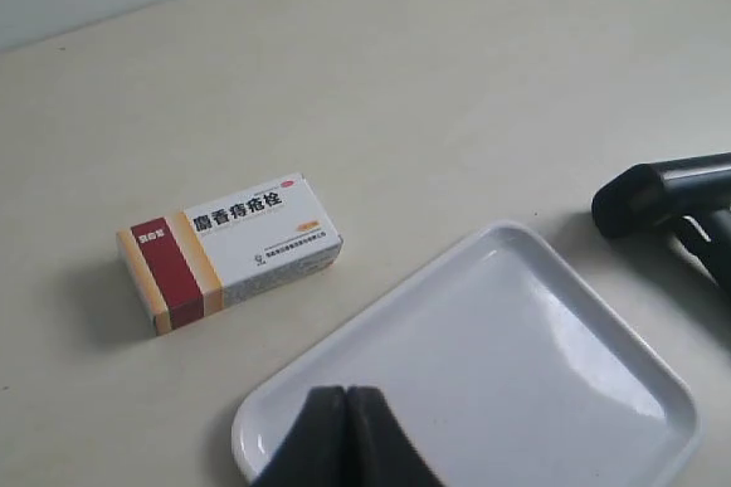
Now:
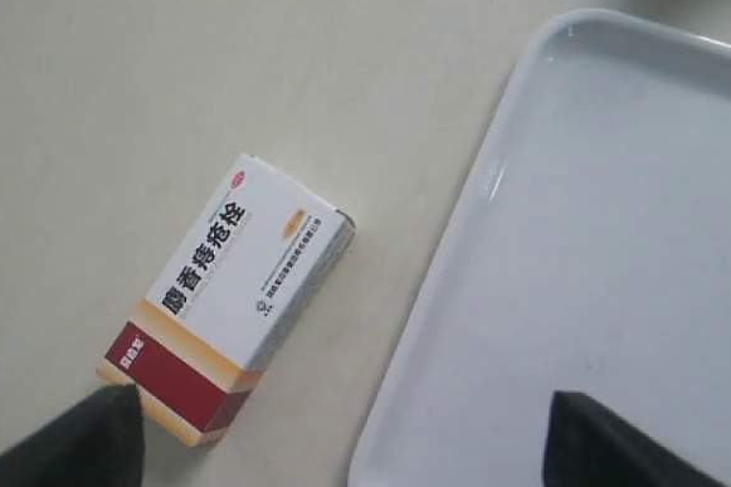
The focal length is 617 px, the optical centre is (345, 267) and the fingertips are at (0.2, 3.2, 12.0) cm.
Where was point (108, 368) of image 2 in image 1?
[128, 235]
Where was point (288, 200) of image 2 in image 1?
[312, 213]
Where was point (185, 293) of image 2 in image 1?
[212, 223]
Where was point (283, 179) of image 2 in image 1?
[315, 201]
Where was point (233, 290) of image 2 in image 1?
[244, 239]
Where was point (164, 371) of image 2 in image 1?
[167, 258]
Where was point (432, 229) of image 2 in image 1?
[378, 290]
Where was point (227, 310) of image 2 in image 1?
[233, 248]
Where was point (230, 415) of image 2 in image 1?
[183, 321]
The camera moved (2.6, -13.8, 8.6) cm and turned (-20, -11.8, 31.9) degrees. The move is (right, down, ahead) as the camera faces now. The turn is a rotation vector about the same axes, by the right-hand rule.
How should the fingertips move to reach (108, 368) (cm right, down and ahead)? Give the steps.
In image 1: (128, 235)
Lens distortion: small
Without the rotation = (128, 235) rotated by (20, 11.8, -31.9) degrees = (208, 114)
Disparity in y = 114 - 368 = -254 px
Pixels from centre = 114 - 267 = -153 px
Depth = (focal length * move down - pixels from centre * move ahead) / disparity = (617 * (-13.8) - (-153) * 8.6) / (-254) = (-8514.6 - (-1315.8)) / (-254) = -7198.8 / (-254) = 28.3 cm
Right of the camera ≈ -10.7 cm
Down from the camera ≈ 4.6 cm
From the fingertips = (right, down, depth) - fingertips = (-10.7, 4.6, 28.3) - (0.2, 3.2, 12.0) = (-10.9, 1.4, 16.3) cm
If I closed now, would that point be between the fingertips? no
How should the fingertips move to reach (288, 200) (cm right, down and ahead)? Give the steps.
In image 1: (312, 213)
Lens distortion: small
Without the rotation = (312, 213) rotated by (20, 11.8, -31.9) degrees = (348, -18)
Disparity in y = -18 - 200 = -218 px
Pixels from centre = -18 - 267 = -285 px
Depth = (focal length * move down - pixels from centre * move ahead) / disparity = (617 * (-13.8) - (-285) * 8.6) / (-218) = (-8514.6 - (-2451)) / (-218) = -6063.6 / (-218) = 27.8 cm
Right of the camera = (x - centre x) * depth / focal length = (288 - 345) * 27.8 / 617 = -2.6 cm
Down from the camera = (y - centre y) * depth / focal length = (200 - 267) * 27.8 / 617 = -3.0 cm
From the fingertips = (right, down, depth) - fingertips = (-2.6, -3.0, 27.8) - (0.2, 3.2, 12.0) = (-2.8, -6.2, 15.8) cm
If I closed now, would that point be between the fingertips? no
